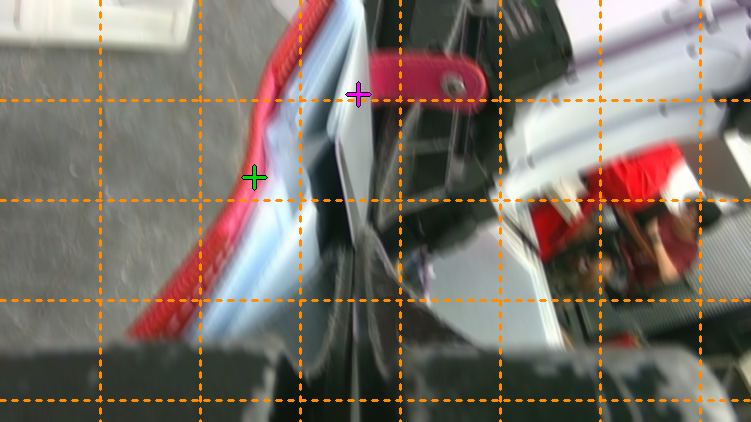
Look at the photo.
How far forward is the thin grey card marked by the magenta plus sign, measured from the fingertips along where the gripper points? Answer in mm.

23

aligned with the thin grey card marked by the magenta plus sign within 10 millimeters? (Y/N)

N

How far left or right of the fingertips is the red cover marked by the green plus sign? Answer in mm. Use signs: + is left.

+21

